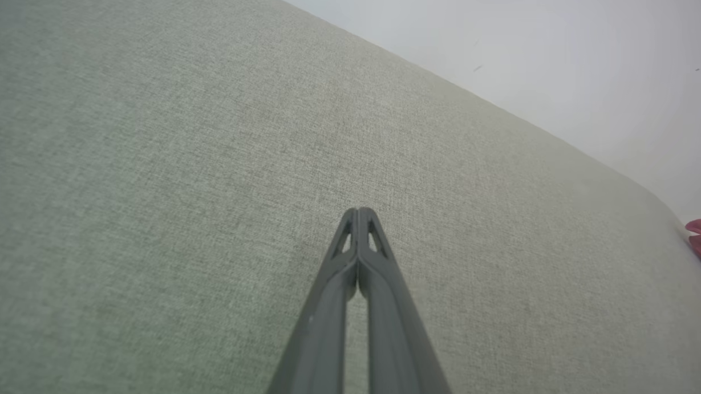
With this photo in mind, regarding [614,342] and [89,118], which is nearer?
[89,118]

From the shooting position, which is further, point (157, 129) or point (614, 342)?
point (614, 342)

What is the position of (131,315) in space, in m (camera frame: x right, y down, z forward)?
(-0.083, 0.045, 0.101)

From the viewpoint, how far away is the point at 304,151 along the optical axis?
0.571 feet

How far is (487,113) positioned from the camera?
1.129 ft

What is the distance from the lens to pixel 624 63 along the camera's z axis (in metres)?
0.52

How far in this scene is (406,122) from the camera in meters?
0.24

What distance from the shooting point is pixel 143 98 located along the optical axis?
0.16 meters

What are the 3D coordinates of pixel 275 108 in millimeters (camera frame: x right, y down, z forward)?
(-50, -60, 189)

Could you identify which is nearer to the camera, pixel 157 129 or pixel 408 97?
pixel 157 129

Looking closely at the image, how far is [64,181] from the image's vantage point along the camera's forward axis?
117 millimetres

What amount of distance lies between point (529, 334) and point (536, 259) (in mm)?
61

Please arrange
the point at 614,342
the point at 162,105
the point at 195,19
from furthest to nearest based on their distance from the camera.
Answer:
1. the point at 195,19
2. the point at 614,342
3. the point at 162,105

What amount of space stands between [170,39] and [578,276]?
0.35 m

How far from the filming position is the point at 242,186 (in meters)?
0.15

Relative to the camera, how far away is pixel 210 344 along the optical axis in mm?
105

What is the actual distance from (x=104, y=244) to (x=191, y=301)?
42 mm

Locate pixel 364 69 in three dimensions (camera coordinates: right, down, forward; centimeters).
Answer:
(1.4, -12.6, 27.7)

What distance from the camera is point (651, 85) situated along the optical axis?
53.3 centimetres

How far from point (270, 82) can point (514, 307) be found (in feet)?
0.73

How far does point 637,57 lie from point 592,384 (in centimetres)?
66.2

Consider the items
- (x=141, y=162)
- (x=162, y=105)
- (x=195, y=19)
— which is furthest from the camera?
(x=195, y=19)

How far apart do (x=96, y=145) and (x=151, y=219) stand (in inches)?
1.96
